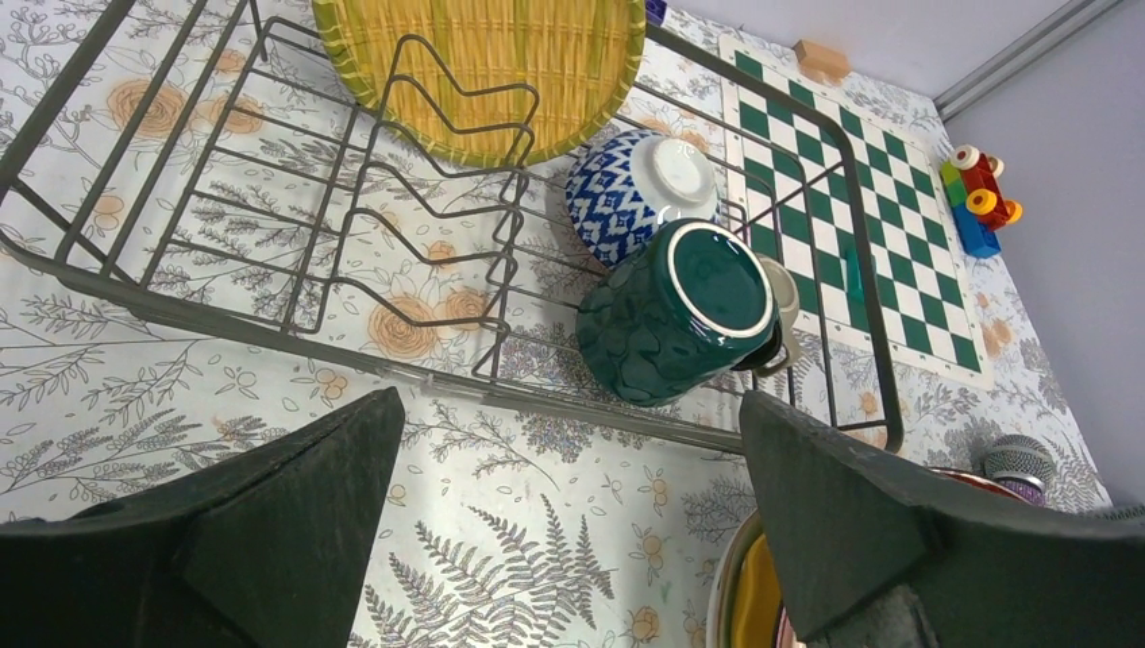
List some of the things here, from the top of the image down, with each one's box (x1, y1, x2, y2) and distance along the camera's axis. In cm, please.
- yellow woven basket: [313, 0, 645, 167]; 33.8 cm
- metal dish rack: [0, 0, 903, 452]; 27.6 cm
- green and white chessboard: [720, 36, 992, 389]; 58.1 cm
- wooden block: [794, 39, 851, 80]; 66.2 cm
- blue and white bowl: [566, 130, 718, 267]; 36.7 cm
- colorful toy block vehicle: [941, 146, 1022, 258]; 67.8 cm
- dark green mug: [577, 219, 779, 406]; 29.0 cm
- beige cup: [756, 254, 802, 377]; 38.1 cm
- microphone: [982, 435, 1056, 506]; 50.1 cm

